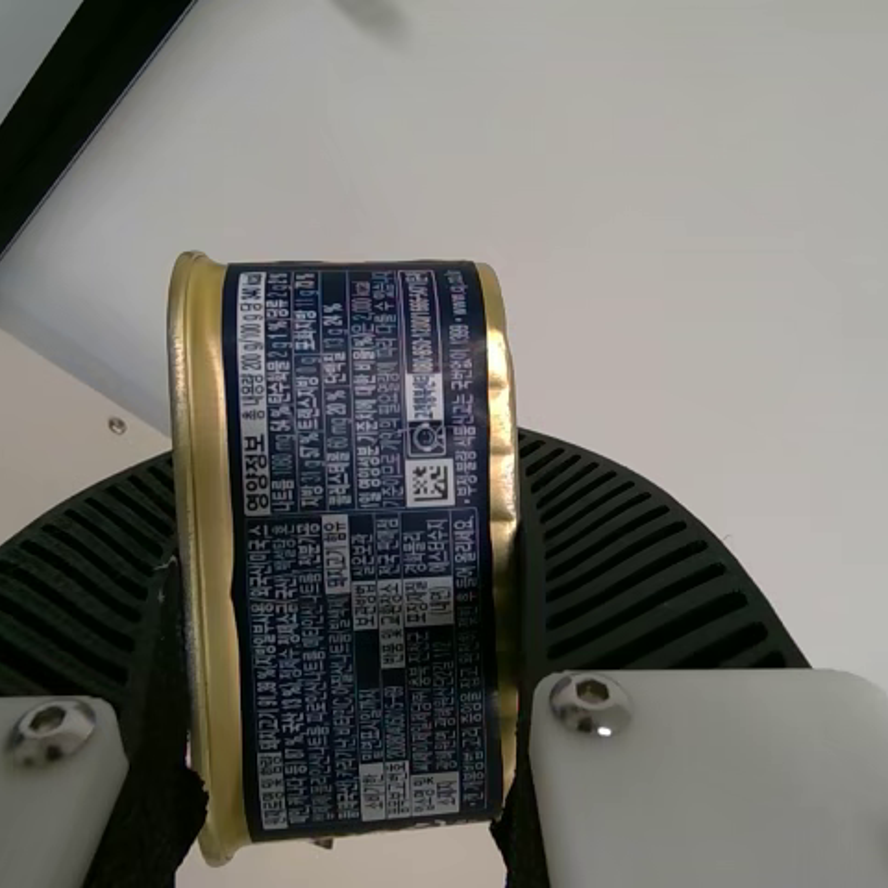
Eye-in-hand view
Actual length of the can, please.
0.082 m
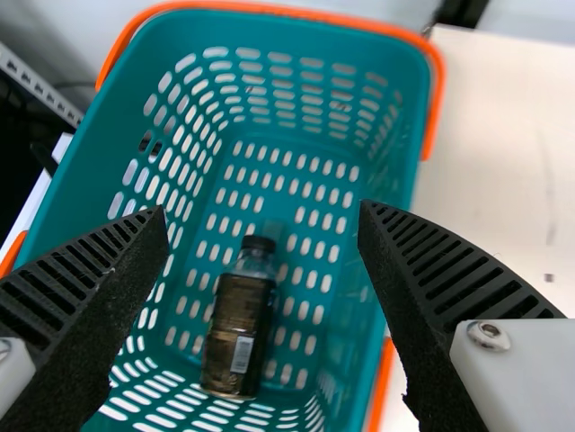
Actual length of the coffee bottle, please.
0.166 m
